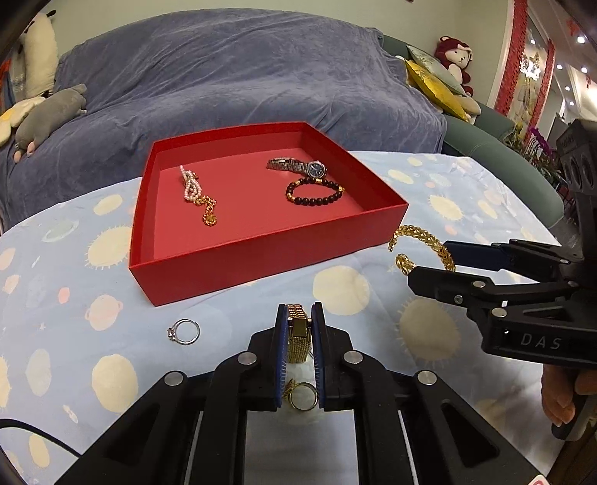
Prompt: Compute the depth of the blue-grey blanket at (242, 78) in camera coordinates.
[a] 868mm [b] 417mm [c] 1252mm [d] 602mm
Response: a

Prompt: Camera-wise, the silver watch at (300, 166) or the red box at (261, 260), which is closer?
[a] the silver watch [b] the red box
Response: b

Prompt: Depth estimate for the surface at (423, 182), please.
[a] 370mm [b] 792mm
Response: a

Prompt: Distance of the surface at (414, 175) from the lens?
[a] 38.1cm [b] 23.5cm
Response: a

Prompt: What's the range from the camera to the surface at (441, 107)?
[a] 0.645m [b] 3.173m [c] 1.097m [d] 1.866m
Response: c

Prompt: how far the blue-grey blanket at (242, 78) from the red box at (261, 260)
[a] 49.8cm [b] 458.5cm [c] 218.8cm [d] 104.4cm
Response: d

